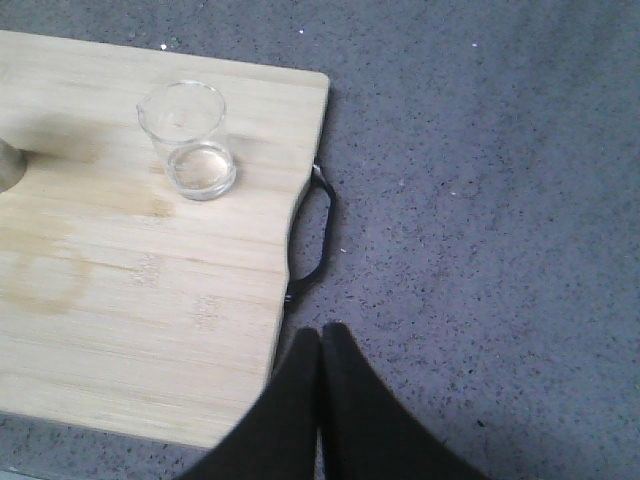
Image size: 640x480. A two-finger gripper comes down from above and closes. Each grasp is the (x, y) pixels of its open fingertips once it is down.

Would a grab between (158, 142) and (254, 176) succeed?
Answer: No

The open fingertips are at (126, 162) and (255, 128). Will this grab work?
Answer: Yes

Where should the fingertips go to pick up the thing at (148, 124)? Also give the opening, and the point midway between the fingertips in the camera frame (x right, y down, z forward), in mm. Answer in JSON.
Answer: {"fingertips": [[132, 151], [245, 123]], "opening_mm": 72, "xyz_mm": [-85, -58, 311]}

